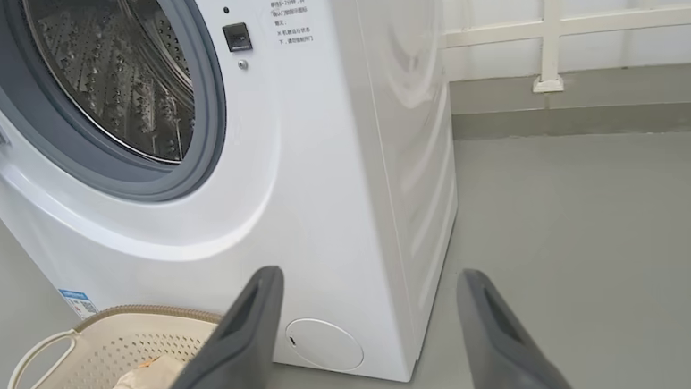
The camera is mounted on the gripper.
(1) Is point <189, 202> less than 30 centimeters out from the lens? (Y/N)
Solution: N
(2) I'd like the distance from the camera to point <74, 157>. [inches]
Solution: Estimated at 20.9 inches.
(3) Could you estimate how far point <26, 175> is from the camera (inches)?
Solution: Around 22.5 inches.
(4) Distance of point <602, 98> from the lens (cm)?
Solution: Looks like 95.9 centimeters.
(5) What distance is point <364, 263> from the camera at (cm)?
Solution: I'd say 43.1 centimeters.
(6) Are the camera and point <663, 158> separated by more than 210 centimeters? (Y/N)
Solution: N
